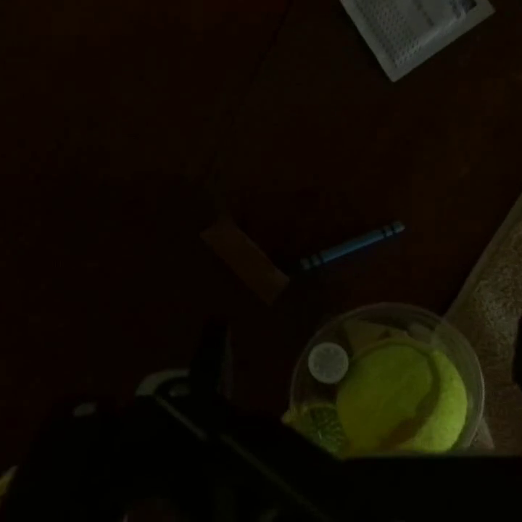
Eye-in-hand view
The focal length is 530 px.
Width-wise, the yellow-green tennis ball located at (x=386, y=383) comes in at 35 millimetres.
Based on the photo, the length of the yellow-green tennis ball located at (x=386, y=383) is estimated at 51 millimetres.
In the real scene, the blue crayon located at (x=325, y=256) and the yellow-green tennis ball located at (x=386, y=383) are separated by 128 millimetres, point to point.
